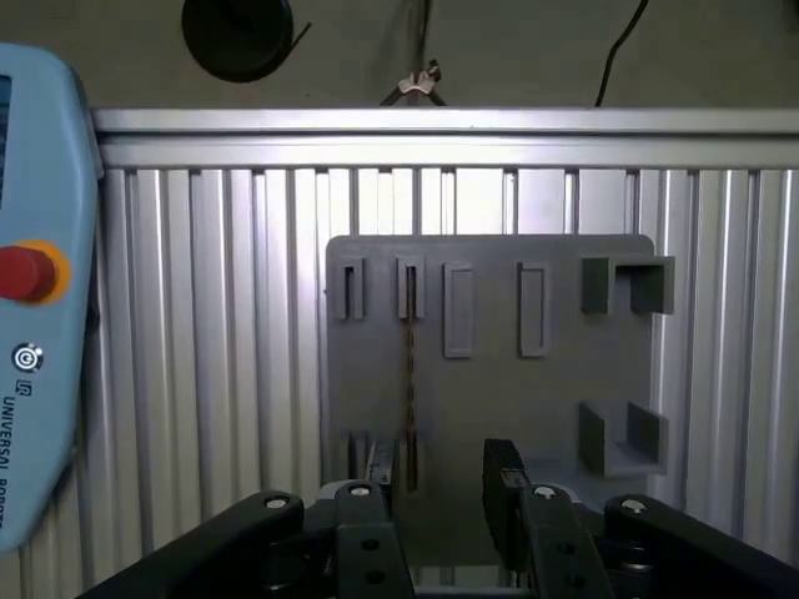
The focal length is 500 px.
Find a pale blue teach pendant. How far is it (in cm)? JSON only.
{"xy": [38, 313], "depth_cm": 27.7}
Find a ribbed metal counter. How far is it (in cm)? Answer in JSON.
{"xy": [189, 313], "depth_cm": 31.2}
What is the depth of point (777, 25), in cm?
109.9
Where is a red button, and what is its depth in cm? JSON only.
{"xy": [25, 273], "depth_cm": 25.9}
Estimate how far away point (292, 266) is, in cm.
31.3
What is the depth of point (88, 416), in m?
0.32
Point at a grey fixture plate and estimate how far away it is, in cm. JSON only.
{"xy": [549, 399], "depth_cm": 31.5}
